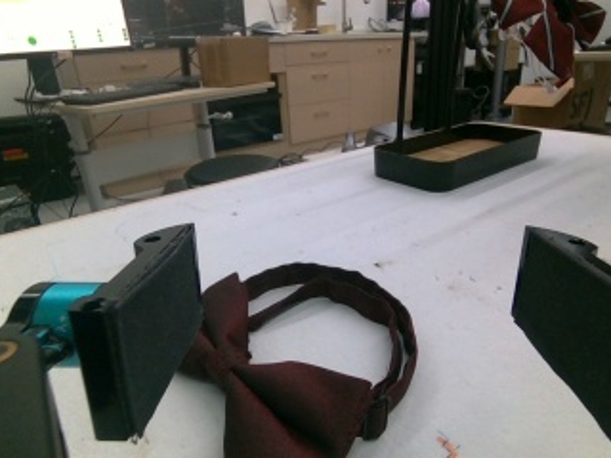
### Straight-line distance, the desk at column 159, row 100 to the lit monitor at column 27, row 23?
around 0.49 meters

### Okay, the spot at pixel column 342, row 123 versus the lit monitor at column 27, row 23: which one's closer to the camera?
the lit monitor at column 27, row 23

### In this picture, how far from the camera is the spot at pixel column 457, row 405?
around 0.16 meters

### From this vantage point, how far off is the desk at column 159, row 100?
around 1.39 meters

### what is distance of the spot at pixel column 491, row 308 to the camera
around 0.22 meters

